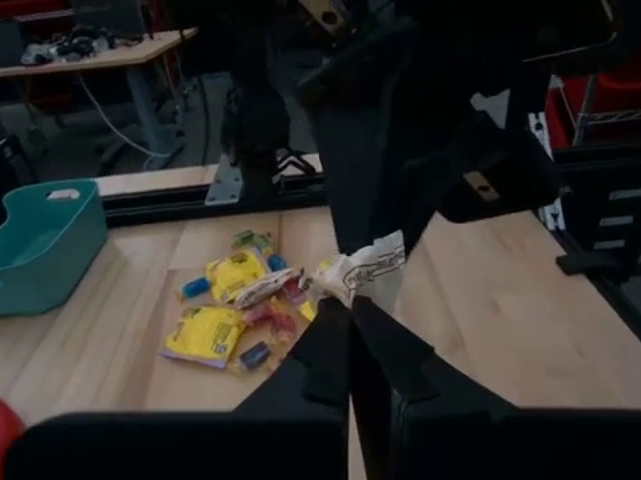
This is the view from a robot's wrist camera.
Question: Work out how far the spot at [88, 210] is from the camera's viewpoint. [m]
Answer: Looks like 0.55 m.

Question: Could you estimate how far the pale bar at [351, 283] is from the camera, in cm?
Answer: Close to 12 cm.

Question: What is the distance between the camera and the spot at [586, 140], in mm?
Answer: About 1414 mm.

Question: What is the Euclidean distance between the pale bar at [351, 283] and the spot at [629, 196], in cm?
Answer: That's roughly 67 cm.

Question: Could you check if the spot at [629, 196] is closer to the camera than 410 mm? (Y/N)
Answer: N

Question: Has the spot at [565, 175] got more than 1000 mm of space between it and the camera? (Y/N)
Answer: N

